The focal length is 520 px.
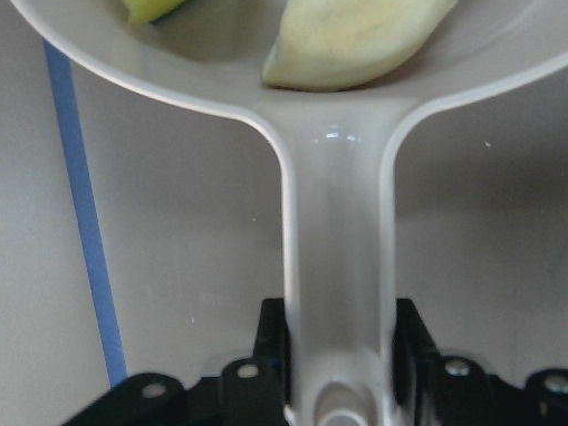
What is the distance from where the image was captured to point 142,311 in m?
0.247

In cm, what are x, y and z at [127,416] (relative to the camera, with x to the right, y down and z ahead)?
(-2.8, 3.7, 9.6)

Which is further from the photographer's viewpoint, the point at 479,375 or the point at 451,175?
the point at 451,175

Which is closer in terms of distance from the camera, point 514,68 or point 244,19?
point 514,68

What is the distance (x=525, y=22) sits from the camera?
0.170 metres

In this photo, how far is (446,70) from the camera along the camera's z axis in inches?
6.62

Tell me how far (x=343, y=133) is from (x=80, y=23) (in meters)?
0.085

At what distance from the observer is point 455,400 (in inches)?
3.81

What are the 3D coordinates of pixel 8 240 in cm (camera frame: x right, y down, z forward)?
(-12.7, 1.3, 24.6)

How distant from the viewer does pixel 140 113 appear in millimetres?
224

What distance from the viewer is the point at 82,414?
0.098 meters

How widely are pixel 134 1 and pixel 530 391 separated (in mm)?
161

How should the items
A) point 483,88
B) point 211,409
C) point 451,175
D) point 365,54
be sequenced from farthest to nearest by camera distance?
point 451,175, point 365,54, point 483,88, point 211,409

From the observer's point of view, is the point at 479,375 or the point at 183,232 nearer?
the point at 479,375

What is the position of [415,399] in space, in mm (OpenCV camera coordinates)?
(31, 44, 122)

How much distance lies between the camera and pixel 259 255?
0.234 metres

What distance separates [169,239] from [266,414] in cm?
15.4

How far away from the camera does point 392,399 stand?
0.142 meters

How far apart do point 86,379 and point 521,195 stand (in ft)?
0.722

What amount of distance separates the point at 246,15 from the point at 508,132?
0.113 m

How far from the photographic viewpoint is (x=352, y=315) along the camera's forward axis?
0.147 meters

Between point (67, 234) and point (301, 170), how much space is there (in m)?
0.143

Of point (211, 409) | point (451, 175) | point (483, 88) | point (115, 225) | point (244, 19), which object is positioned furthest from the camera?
point (115, 225)
